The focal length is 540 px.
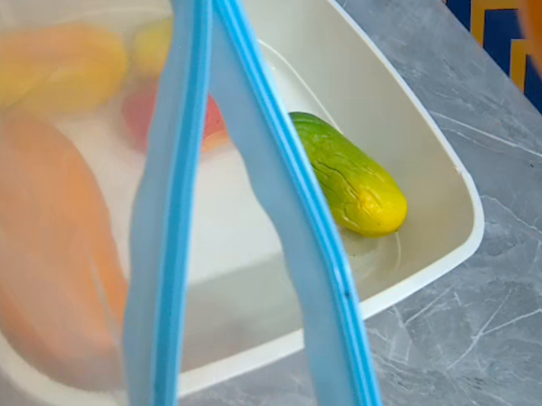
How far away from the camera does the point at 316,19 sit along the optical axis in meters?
0.497

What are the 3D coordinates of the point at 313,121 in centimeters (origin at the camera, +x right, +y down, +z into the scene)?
(2.9, -6.1, 43.4)

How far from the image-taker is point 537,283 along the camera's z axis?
0.530 meters

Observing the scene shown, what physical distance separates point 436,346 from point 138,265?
0.382 m

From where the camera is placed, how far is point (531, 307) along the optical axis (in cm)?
50.8

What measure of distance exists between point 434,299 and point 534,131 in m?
0.318

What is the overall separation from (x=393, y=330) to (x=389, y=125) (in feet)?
0.496

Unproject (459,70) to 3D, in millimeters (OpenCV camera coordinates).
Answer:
(215, -150, 691)

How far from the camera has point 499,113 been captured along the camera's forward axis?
2.201ft

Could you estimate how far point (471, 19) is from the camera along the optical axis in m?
0.830

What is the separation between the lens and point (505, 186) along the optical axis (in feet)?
1.953

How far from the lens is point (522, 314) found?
49.7cm

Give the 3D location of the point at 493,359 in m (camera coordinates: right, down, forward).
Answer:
(0.159, 0.107, 0.455)

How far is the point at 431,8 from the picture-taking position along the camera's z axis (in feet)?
2.445

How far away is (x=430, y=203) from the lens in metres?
0.429
